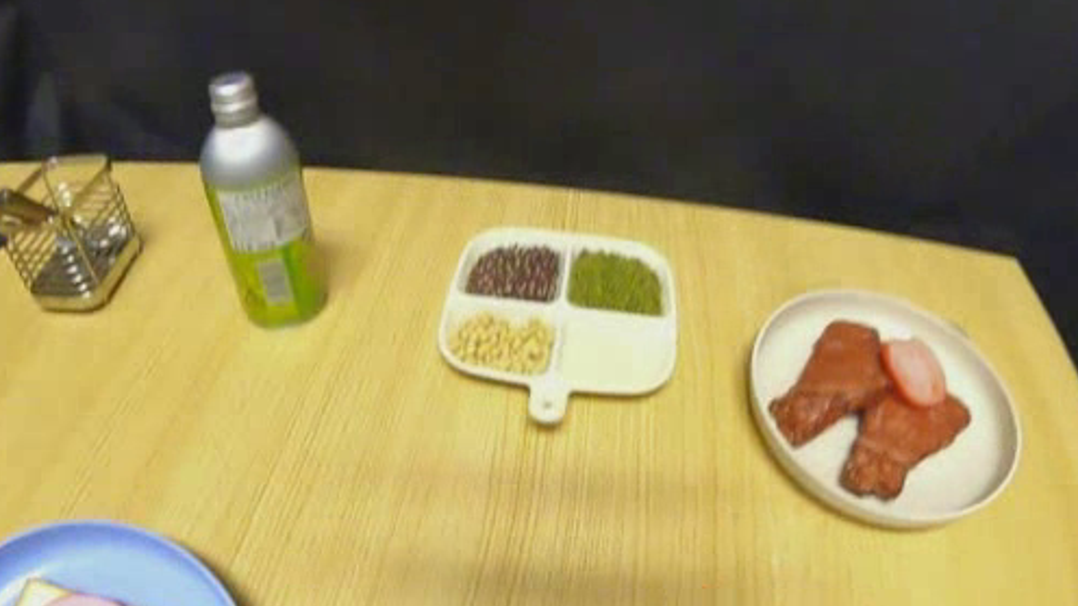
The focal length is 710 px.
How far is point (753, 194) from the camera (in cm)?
61.6
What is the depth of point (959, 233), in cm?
57.8
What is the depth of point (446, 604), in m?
0.35
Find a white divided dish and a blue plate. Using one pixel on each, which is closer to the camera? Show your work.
White divided dish: at (618, 346), depth ≈ 47.2 cm
Blue plate: at (105, 559), depth ≈ 34.5 cm
Comparison: 34.5 < 47.2
Answer: blue plate
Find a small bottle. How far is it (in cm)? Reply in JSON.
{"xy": [251, 168], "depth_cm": 40.0}
